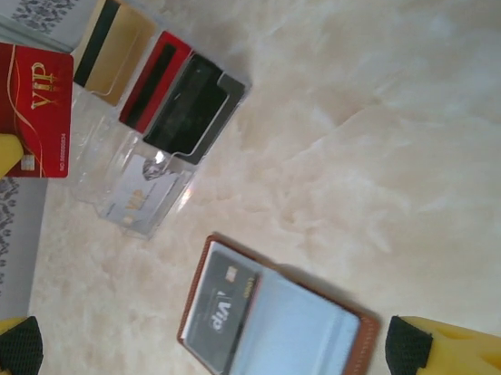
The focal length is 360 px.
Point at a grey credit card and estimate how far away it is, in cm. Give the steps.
Location: (225, 295)
Opposite edges: (204, 361), (236, 259)
Size in the image = √((236 − 204)² + (361 − 259)²) = 107 px
Actual size ≈ 8.8 cm
Depth = focal length × actual size ÷ size in the image = 360 × 8.8 ÷ 107 = 29.6 cm
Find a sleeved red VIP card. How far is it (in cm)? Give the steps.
Location: (24, 81)
Opposite edges: (21, 176), (25, 47)
Size in the image = √((25 − 21)² + (176 − 47)²) = 129 px
Actual size ≈ 8.3 cm
Depth = focal length × actual size ÷ size in the image = 360 × 8.3 ÷ 129 = 23.2 cm
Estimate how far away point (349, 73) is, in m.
0.245
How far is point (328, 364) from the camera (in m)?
0.214
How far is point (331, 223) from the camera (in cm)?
23.9
